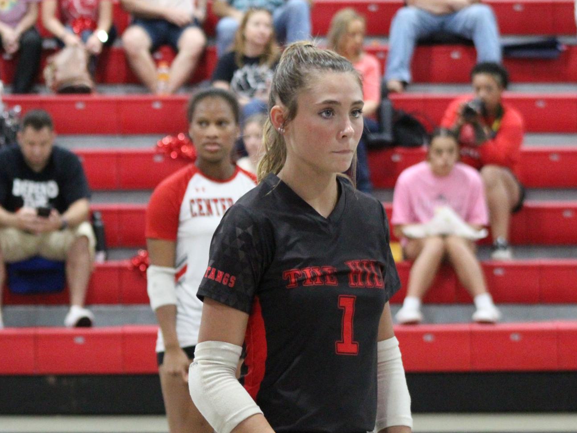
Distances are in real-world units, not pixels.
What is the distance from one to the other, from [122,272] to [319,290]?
9.31 m

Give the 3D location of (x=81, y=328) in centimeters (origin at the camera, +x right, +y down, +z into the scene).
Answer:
(-112, 61, 1201)

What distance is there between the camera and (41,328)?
12153mm

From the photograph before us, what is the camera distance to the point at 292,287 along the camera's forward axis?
3641mm

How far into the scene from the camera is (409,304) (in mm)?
12226

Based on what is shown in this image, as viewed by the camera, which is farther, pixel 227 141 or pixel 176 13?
pixel 176 13

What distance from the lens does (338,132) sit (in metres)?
3.65

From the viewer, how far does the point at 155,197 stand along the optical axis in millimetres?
6722

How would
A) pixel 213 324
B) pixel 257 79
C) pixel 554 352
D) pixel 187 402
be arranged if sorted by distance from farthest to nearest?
pixel 257 79 > pixel 554 352 > pixel 187 402 > pixel 213 324

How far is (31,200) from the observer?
12.4 meters

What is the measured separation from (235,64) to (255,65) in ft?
0.71

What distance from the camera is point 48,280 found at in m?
12.7

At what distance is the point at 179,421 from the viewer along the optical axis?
6428 millimetres

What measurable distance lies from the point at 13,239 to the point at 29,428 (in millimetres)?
1482

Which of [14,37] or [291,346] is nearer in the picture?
[291,346]

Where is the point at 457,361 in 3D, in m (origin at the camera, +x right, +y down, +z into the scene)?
(0.90, 0.77, 11.84)

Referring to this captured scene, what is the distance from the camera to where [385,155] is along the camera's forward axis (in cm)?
1460

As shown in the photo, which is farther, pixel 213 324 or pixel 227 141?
pixel 227 141

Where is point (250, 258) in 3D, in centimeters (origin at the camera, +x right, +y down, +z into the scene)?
(-6, 7, 363)

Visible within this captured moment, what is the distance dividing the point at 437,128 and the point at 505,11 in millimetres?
4777

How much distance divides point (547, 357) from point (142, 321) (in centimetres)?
248

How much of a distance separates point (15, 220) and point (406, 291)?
2.29 meters

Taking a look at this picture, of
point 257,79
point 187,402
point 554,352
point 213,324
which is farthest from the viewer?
point 257,79
